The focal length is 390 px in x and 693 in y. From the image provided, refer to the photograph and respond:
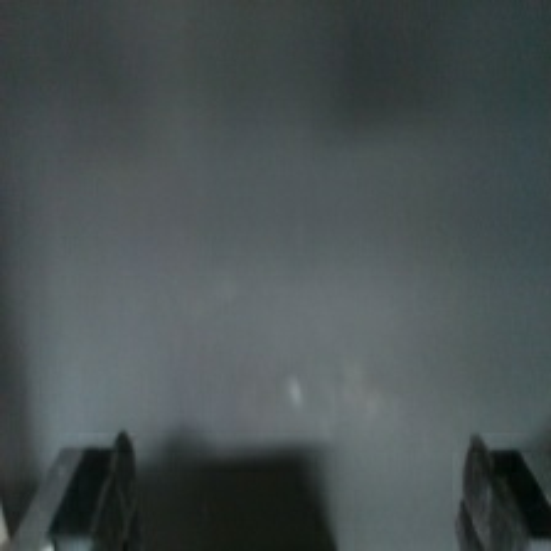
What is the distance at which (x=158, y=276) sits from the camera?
120 mm

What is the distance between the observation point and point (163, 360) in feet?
0.42

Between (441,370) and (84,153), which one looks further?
(441,370)

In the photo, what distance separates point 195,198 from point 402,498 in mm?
101

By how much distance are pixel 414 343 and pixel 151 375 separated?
89mm

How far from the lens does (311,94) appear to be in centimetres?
11.1

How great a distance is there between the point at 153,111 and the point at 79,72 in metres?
0.02

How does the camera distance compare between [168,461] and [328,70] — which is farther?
[168,461]

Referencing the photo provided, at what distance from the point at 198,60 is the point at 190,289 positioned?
3.9 cm

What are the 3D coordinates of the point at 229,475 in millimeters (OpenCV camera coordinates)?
(-18, 42, 140)

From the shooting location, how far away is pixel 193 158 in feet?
0.37

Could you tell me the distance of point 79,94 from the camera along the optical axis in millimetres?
105

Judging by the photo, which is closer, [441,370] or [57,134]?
[57,134]

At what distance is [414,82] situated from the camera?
112mm

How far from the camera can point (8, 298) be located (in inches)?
4.65

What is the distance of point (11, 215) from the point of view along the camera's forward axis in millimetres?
112

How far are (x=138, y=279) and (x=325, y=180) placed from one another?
6.0 cm

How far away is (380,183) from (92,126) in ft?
0.27

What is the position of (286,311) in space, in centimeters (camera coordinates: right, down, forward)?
(0.2, 0.7, 12.6)

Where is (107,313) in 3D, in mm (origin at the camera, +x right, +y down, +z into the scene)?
(-54, 7, 122)

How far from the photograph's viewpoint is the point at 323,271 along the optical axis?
124mm
